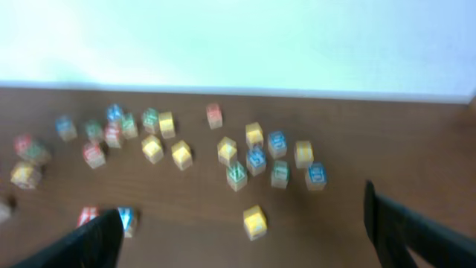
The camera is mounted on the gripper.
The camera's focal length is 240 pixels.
[request] side-to-side offset of the yellow cube near column 181, row 149 from fingertips
In centimeters, please. No need to be exact. Tell me briefly.
[reply] Estimate: 12 centimeters left.
[request] hmm, the blue-lettered block near column 316, row 177... left of my hand or right? Tell me briefly.
[reply] The answer is right.
[request] Approach-axis distance from fingertips to the blue-lettered block near column 316, row 177, please. In centimeters, please. No need to be exact. Tell me briefly.
[reply] The blue-lettered block near column 316, row 177: 32 centimeters.
